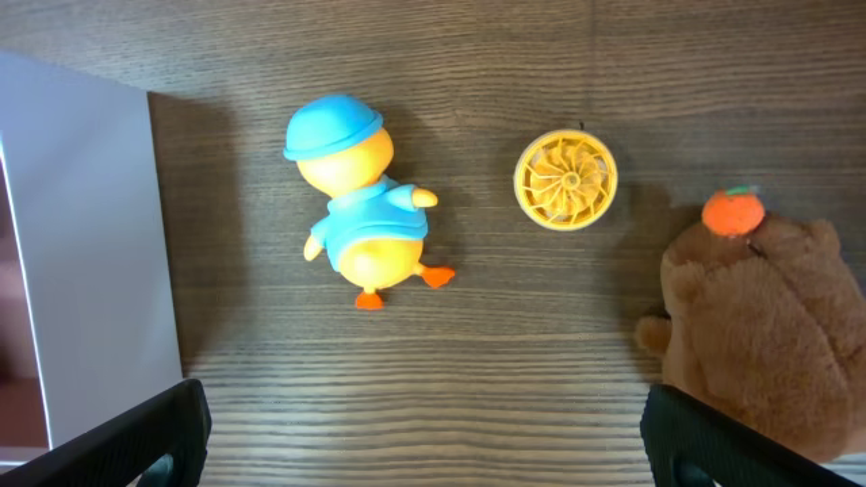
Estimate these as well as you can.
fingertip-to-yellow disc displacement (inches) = 2.7 to the right; 0.5 up; 5.8 forward
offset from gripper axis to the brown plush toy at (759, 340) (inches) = 5.3 to the right; 1.5 down
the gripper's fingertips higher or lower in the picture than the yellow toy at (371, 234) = lower
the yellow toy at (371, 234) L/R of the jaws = left
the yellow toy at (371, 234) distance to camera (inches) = 8.5
